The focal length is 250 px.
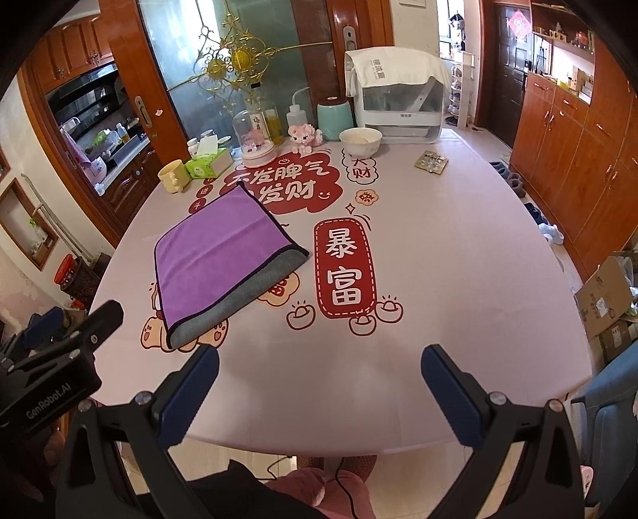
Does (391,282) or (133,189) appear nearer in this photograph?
(391,282)

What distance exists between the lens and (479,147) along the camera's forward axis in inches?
78.04

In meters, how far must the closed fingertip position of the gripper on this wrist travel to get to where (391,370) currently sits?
0.221

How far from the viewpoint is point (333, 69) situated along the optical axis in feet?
1.947

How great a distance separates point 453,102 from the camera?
2219 mm

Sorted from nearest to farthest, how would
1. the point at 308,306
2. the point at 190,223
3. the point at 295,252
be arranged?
the point at 308,306 → the point at 295,252 → the point at 190,223

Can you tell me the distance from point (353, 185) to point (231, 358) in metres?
0.447

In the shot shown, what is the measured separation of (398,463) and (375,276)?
2.914 ft

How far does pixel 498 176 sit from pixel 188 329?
2.722 ft

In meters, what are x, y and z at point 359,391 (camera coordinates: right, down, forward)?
(0.052, 0.155, 0.296)

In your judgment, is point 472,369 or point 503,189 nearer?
point 472,369

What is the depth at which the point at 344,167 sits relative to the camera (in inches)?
23.34

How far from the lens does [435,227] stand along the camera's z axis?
1.427 ft

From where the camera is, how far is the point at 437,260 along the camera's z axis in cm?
39.2

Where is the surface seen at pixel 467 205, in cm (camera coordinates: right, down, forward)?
(33.2, -15.5, 46.0)

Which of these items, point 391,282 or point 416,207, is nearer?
point 391,282

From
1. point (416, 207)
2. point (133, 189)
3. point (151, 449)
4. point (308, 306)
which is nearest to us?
point (151, 449)

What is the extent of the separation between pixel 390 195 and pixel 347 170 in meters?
0.147

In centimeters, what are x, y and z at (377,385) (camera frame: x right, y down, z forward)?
(7.7, 14.9, 29.6)

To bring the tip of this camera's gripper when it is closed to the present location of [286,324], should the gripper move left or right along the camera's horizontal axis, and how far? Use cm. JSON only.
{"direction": "left", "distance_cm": 5.3}

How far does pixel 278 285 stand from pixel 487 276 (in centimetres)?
37.0

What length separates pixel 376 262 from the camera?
409 millimetres

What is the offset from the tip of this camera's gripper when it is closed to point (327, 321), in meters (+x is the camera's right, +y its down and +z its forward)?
(0.010, 0.033, 0.231)

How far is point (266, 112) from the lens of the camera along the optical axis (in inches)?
24.49

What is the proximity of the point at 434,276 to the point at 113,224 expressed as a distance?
167.4 centimetres

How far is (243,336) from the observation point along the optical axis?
36.3 cm

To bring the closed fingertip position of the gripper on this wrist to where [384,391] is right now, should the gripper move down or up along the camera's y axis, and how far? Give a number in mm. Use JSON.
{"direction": "down", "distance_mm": 119}
